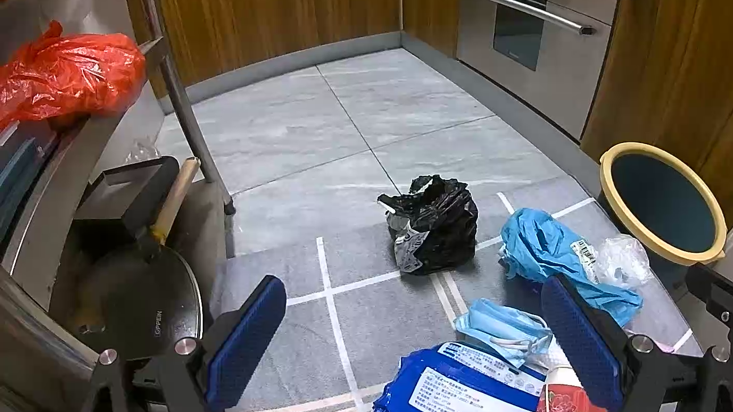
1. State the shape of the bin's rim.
The bin's rim is round.
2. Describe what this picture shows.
A gripper is held over a kitchen floor where bags, a crumpled face mask and other litter lie on a mat, with a shelf on the left and a bin on the right.
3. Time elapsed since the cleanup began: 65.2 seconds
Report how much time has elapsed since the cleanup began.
65.2 seconds have elapsed since the cleanup began.
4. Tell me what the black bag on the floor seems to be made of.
Thin, crinkled plastic
